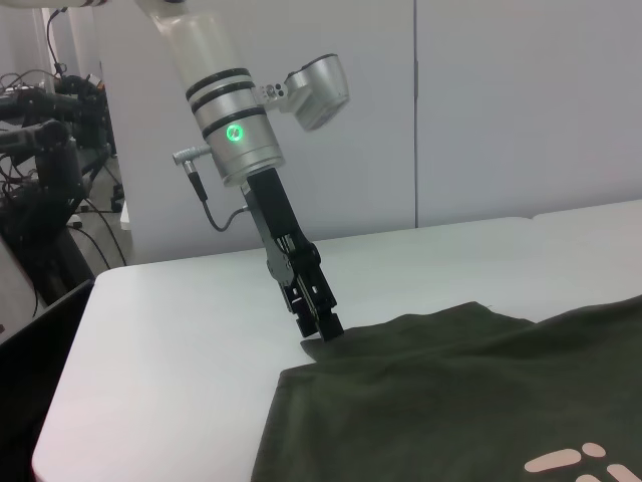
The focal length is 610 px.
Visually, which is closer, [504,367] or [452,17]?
[504,367]

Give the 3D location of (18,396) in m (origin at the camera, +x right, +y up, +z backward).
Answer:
(-0.323, -0.160, -0.643)

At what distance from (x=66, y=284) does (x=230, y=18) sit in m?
1.189

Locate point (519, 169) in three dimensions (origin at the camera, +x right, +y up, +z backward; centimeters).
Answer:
(28.1, 10.8, -89.3)

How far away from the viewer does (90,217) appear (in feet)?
7.161

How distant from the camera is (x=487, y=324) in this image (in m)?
0.564

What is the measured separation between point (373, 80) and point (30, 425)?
0.585 metres

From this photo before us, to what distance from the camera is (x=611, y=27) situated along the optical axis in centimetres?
85.0

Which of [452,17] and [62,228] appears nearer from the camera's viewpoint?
[452,17]

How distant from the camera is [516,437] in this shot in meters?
0.411

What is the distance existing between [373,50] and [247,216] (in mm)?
280

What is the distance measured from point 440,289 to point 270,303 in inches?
7.26

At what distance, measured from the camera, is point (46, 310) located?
2.205ft

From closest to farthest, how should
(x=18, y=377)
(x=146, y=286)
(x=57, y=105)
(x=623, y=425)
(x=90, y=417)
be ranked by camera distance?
1. (x=623, y=425)
2. (x=90, y=417)
3. (x=18, y=377)
4. (x=146, y=286)
5. (x=57, y=105)

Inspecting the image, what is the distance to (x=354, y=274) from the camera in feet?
2.343

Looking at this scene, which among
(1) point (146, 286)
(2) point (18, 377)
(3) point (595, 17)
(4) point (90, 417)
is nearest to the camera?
(4) point (90, 417)

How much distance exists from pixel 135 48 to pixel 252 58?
0.466ft

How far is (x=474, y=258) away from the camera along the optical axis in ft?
2.417

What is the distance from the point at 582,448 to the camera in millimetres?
395

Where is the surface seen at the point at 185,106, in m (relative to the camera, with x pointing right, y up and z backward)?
(-0.182, 0.176, -0.786)

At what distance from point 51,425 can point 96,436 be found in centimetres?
4.5

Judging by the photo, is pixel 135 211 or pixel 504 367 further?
pixel 135 211

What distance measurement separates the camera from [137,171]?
80.5 cm
